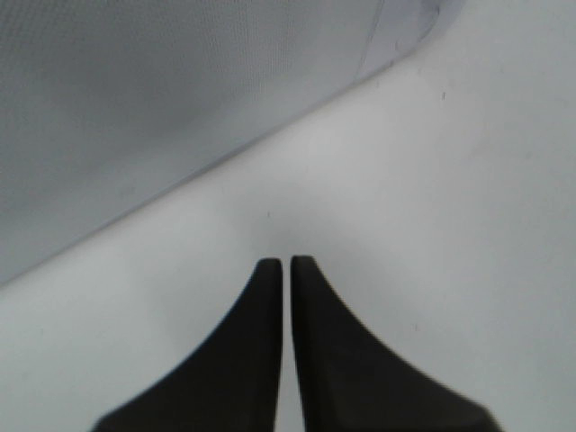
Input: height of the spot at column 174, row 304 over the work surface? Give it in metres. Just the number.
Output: 0.00
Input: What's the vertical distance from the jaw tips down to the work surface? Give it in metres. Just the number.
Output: 0.15
